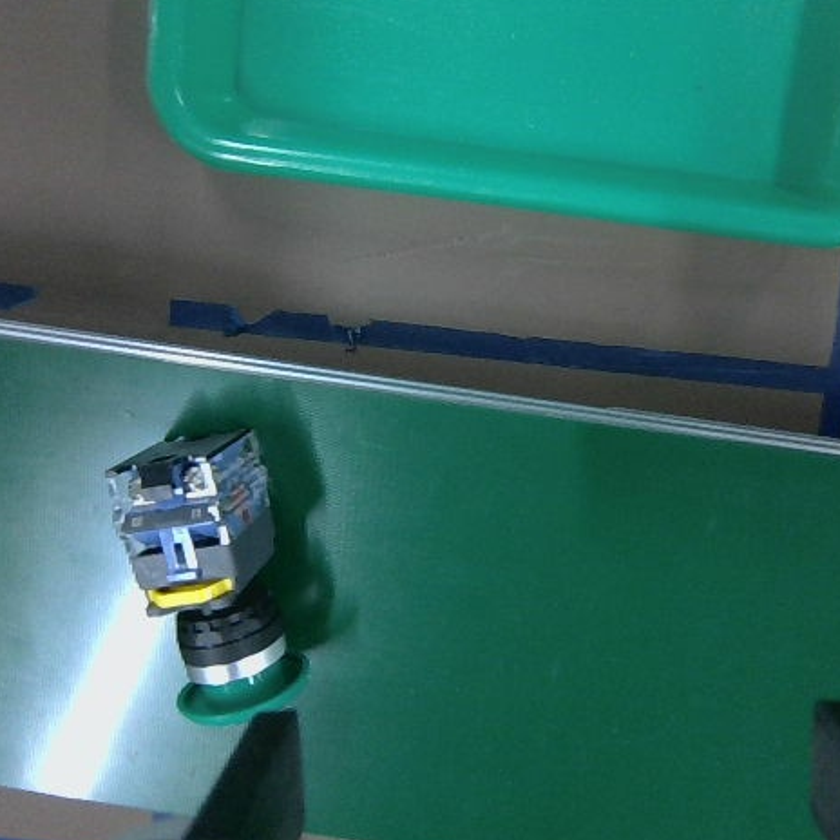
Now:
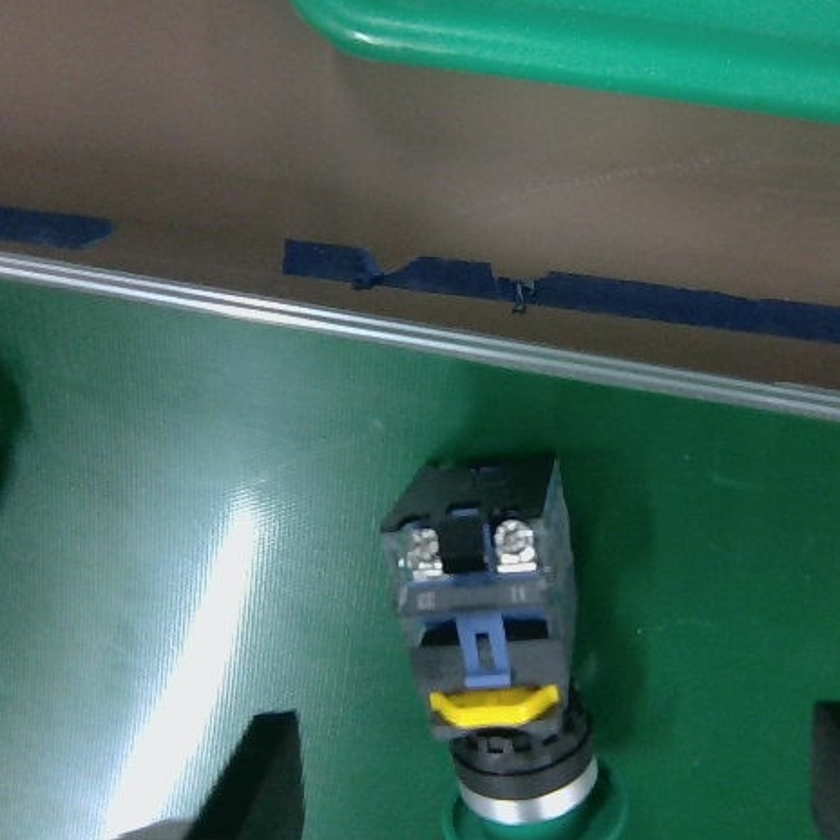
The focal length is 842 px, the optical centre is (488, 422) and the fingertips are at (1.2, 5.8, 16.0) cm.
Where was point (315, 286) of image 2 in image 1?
[195, 335]
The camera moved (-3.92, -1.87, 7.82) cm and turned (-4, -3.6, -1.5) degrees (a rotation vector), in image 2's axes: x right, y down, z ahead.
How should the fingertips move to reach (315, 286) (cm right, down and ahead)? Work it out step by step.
In image 1: (195, 335)
Lens distortion: small
With the camera's turn undone = (195, 335) rotated by (4, 3.6, 1.5) degrees = (254, 270)
Parallax in x = 254 − 315 = -61 px
Pixels from centre = 254 − 488 = -234 px
Depth = (focal length × move right − pixels from centre × move ahead) / parallax = (842 × (-3.92) − (-234) × 7.82) / (-61) = (-3300.64 − (-1829.88)) / (-61) = -1470.76 / (-61) = 24.1 cm
Right of the camera = (x − centre x) × depth / focal length = (315 − 488) × 24.1 / 842 = -5.0 cm
Down from the camera = (y − centre y) × depth / focal length = (286 − 422) × 24.1 / 842 = -3.9 cm
From the fingertips = (right, down, depth) − fingertips = (-5.0, -3.9, 24.1) − (1.2, 5.8, 16.0) = (-6.2, -9.7, 8.1) cm
Would the fingertips close on that exact spot? no
